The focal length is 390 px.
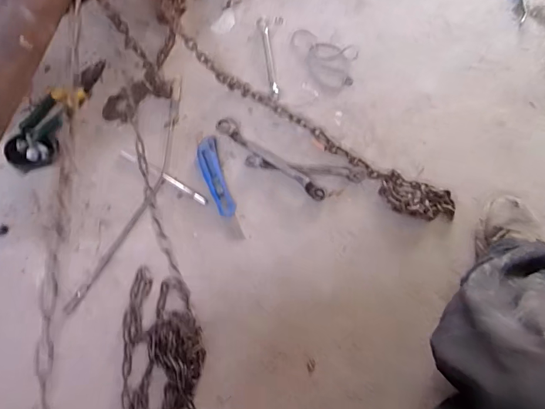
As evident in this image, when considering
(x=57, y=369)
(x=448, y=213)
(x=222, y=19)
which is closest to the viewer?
(x=57, y=369)

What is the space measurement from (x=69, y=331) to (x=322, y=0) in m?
0.814

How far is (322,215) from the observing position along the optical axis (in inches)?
28.92

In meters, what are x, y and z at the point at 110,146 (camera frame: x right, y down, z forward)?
(-0.308, -0.111, 0.743)

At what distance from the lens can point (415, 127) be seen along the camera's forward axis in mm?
790

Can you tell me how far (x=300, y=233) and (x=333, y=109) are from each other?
0.267 meters

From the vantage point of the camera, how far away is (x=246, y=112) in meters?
0.779

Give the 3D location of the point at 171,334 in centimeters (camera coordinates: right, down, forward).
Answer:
(-16.8, 21.5, 65.1)

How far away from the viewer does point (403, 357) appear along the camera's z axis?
27.53 inches

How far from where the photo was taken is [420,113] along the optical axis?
2.606ft

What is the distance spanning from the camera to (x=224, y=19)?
830 millimetres

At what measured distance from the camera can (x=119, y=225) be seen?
2.338 feet

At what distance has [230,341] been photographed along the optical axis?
671mm

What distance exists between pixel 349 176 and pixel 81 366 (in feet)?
1.894

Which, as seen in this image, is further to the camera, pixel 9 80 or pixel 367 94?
pixel 367 94

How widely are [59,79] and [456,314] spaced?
0.795 m

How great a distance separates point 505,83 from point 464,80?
0.080 meters

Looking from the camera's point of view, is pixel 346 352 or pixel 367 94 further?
pixel 367 94

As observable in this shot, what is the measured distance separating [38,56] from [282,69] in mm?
463

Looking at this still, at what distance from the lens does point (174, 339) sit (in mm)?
648

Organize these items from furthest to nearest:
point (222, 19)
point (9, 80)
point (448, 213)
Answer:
point (222, 19) → point (448, 213) → point (9, 80)

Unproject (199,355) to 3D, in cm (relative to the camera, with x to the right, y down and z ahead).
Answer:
(-12.2, 25.2, 65.6)

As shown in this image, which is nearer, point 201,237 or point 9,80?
point 9,80
